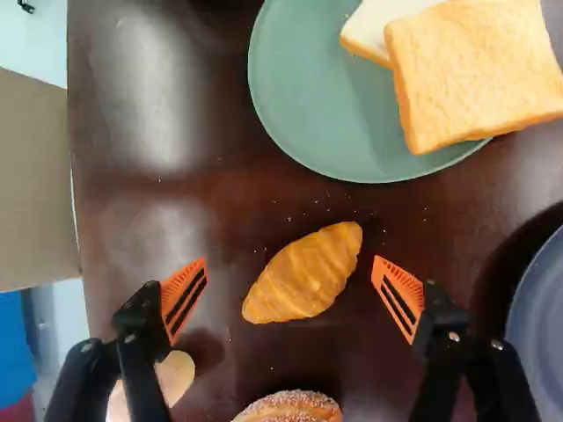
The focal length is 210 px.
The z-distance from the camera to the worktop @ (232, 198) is 246 millimetres.
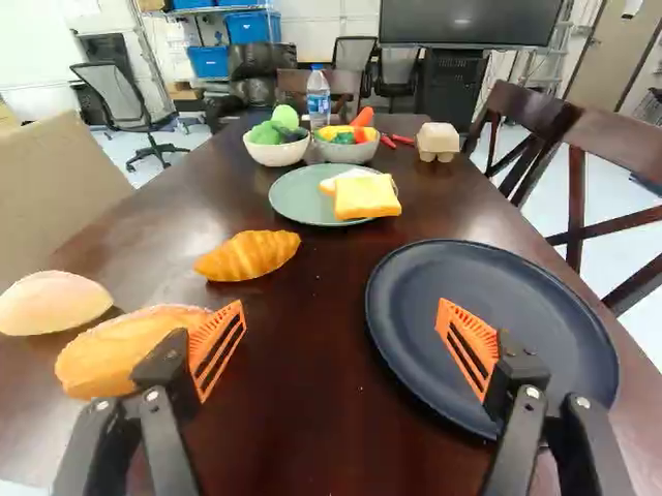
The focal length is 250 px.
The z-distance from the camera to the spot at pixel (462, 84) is 2731 millimetres.
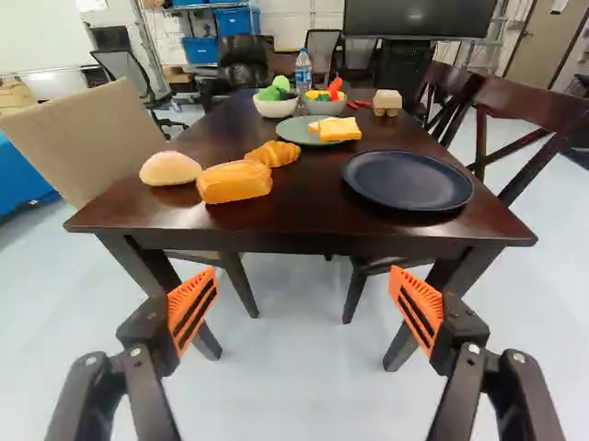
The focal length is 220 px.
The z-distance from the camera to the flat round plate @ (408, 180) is 458 millimetres.
